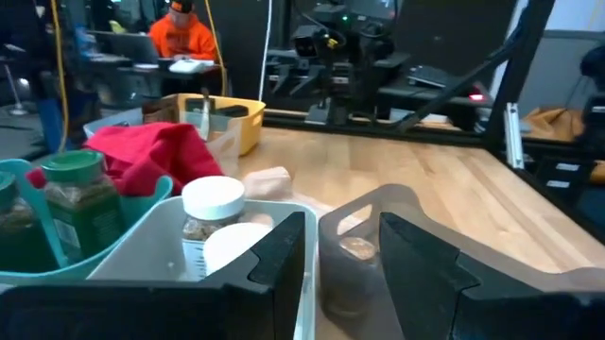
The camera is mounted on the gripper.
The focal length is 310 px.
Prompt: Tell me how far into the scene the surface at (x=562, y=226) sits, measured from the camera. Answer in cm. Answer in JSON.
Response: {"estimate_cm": 45.0}

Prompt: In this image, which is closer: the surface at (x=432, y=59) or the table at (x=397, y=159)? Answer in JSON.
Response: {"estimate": "table at (x=397, y=159)"}

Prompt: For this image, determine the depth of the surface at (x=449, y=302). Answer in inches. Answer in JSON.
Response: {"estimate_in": 2.3}

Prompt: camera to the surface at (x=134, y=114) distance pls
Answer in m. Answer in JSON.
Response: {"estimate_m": 0.536}

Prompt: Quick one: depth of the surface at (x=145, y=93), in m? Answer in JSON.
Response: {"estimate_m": 3.258}

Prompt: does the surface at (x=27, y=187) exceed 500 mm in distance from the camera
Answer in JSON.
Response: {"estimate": false}

